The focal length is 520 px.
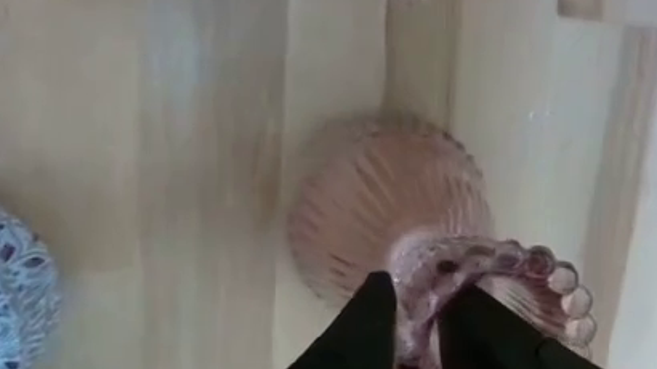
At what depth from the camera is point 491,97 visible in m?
0.172

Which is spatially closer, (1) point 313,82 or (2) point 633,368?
(1) point 313,82

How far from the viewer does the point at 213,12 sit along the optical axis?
0.162m

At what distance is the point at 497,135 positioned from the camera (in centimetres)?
17.5

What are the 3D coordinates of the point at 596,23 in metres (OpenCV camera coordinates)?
(0.090, -0.054, 0.169)

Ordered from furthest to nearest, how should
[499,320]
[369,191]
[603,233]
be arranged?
[603,233], [369,191], [499,320]

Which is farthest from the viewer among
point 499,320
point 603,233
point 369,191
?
point 603,233

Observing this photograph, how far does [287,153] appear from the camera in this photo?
171mm

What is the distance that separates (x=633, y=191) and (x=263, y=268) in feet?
0.448

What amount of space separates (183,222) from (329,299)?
0.054 m

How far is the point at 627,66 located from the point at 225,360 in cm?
17.3

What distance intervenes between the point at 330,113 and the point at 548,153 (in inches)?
3.05

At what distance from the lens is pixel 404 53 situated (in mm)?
166

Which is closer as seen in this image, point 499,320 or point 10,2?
point 499,320

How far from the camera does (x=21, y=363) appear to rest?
14.0cm

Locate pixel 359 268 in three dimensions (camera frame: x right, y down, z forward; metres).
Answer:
(0.009, 0.024, 0.150)

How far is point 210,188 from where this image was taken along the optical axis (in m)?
0.172

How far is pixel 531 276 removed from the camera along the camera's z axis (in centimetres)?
10.3

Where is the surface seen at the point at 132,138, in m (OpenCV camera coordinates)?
(-0.060, -0.014, 0.168)

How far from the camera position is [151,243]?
17.5cm

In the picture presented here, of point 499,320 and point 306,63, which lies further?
point 306,63

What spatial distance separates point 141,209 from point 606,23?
16.5cm

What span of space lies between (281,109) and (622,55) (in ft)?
0.384
